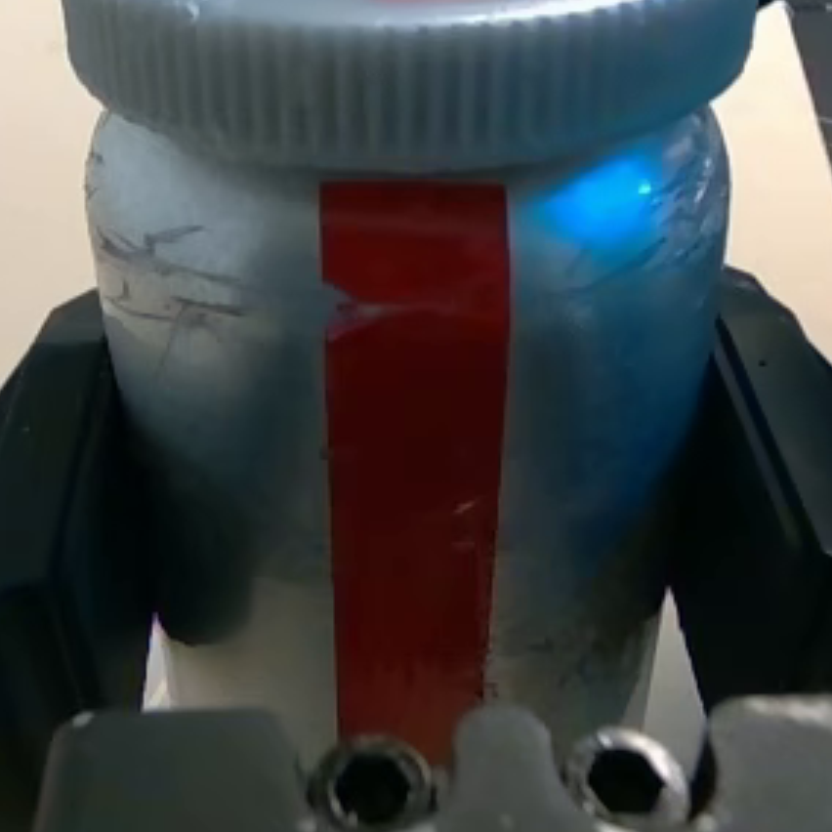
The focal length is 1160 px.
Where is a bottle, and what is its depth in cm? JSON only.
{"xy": [405, 396], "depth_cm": 8.4}
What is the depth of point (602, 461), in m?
0.09
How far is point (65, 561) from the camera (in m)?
0.08
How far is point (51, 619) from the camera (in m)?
0.08
